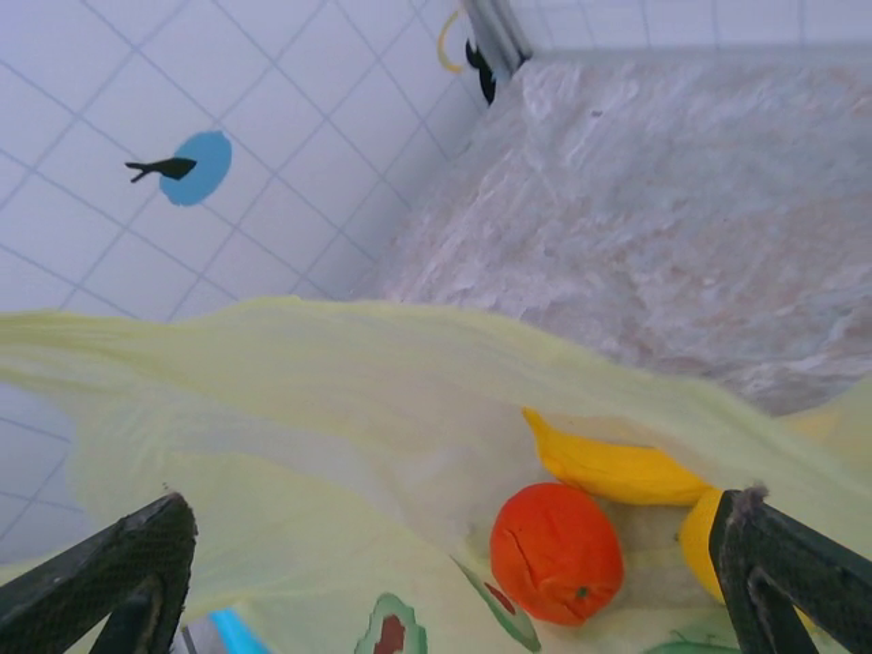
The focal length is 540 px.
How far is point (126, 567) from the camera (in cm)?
7.6
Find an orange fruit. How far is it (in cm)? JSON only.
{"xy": [556, 552], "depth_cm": 27.9}
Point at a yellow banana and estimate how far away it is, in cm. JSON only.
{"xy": [613, 468], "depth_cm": 31.1}
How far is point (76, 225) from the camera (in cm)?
47.6
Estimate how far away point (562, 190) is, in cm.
50.7
